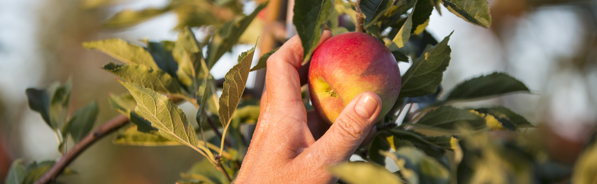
**Question:** 70 cm — is the green leaf located at 486,87 closer than that to the camera?
**Answer:** yep

**Question:** How far away from the viewer does the apple located at 351,74 sit? A rough figure will do.
**Answer:** ~26 cm

**Question:** What's the distance to the spot at 368,100 from the camera position? A rough figure will do.
**Answer:** ~24 cm

**Question:** How far off is the spot at 353,65 from whoever took this picture? A rough figure will do.
**Answer:** ~26 cm

**Question:** Find the distance between the spot at 318,12 and the camera. A rough figure will do.
**Answer:** ~24 cm

**Question:** the depth at the spot at 379,77? A rough figure will do.
**Answer:** ~26 cm

